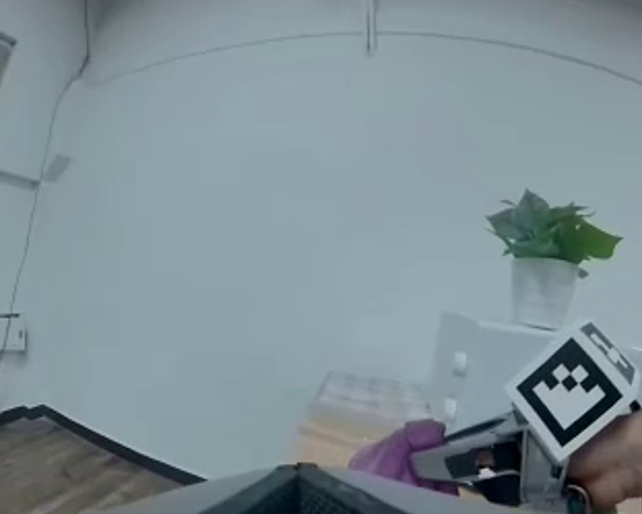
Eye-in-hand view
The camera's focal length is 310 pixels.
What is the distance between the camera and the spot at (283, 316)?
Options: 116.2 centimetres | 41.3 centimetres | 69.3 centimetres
116.2 centimetres
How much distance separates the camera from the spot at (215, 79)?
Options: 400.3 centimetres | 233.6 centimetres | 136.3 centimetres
136.3 centimetres
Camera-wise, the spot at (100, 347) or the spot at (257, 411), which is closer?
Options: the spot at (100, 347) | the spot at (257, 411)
the spot at (257, 411)
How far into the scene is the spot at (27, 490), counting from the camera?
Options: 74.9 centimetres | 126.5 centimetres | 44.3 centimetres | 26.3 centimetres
74.9 centimetres
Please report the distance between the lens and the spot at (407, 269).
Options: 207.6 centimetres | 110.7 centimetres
110.7 centimetres
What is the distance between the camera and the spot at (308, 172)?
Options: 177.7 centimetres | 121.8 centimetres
121.8 centimetres
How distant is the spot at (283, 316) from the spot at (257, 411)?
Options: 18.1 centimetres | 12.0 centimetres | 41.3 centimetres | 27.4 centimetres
41.3 centimetres
